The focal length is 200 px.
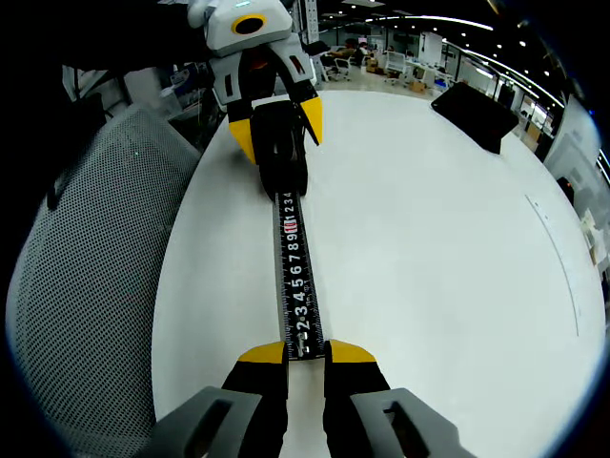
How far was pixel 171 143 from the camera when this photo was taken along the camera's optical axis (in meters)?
0.246

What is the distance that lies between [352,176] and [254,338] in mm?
188

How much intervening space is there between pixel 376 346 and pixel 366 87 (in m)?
3.456

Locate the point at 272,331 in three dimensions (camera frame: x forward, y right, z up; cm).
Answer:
(13.3, -2.5, -6.4)

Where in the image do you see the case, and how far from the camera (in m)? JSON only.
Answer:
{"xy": [280, 144], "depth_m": 0.168}

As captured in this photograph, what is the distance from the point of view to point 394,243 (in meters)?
0.165

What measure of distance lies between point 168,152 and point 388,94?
20.94 inches

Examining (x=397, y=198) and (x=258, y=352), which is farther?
(x=397, y=198)

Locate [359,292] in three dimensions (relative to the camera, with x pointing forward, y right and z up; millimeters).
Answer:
(145, 39, -38)

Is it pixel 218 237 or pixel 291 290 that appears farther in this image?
pixel 218 237

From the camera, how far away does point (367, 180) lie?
0.209 metres

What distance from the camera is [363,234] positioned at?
17.2 cm

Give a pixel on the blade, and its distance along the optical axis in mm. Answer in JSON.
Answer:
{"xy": [296, 277], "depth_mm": 142}

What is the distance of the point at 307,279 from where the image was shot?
0.460 ft

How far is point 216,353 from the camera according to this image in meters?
0.124

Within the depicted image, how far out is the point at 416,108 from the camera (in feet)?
1.163

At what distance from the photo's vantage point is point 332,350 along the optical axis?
0.091m

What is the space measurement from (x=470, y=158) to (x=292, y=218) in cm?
32.7

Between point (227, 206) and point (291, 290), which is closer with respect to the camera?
point (291, 290)
